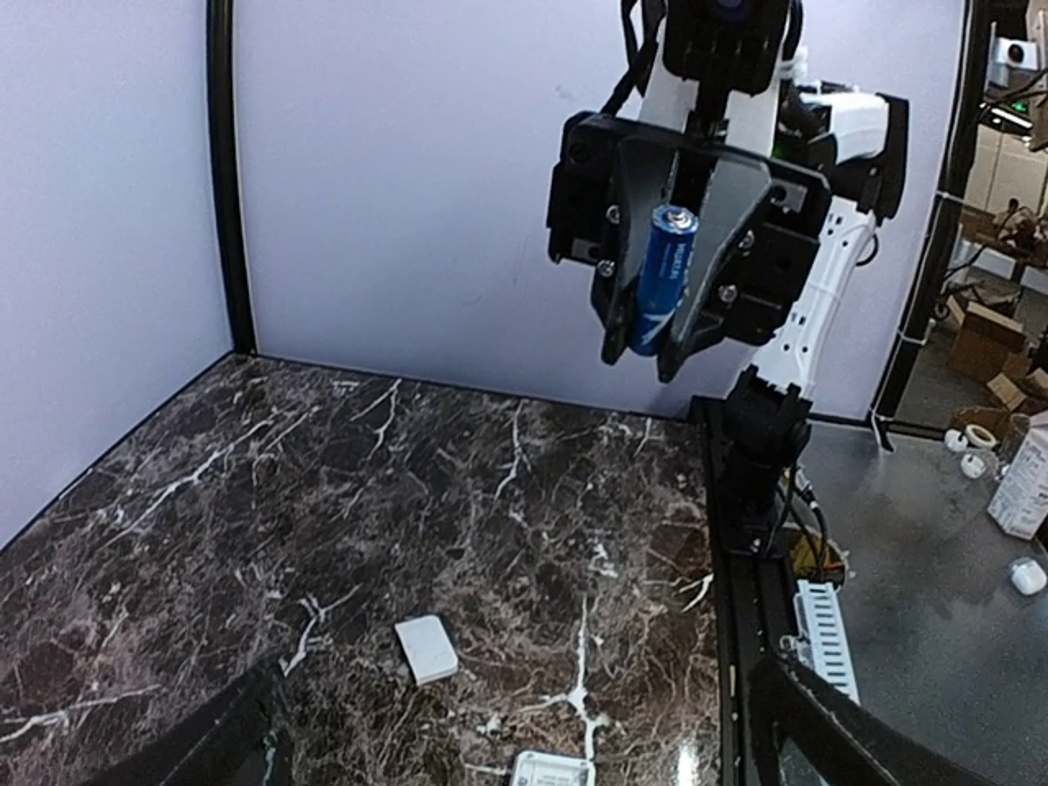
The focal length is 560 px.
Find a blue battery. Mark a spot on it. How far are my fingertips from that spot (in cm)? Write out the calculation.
Where the fingertips would meet: pixel (523, 692), depth ≈ 9.2 cm
Blue battery: pixel (675, 225), depth ≈ 11.3 cm
Ahead = object depth - fingertip depth = 11.3 - 9.2 = 2.1 cm
Right of the fingertips ≈ 3.3 cm
Down from the fingertips ≈ -9.0 cm
Total distance = √(ahead² + right² + down²) = √(2.1² + 3.3² + (-9.0)²) = 9.8 cm
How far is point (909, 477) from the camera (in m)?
0.620
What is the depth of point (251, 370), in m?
0.770
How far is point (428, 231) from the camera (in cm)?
74.6
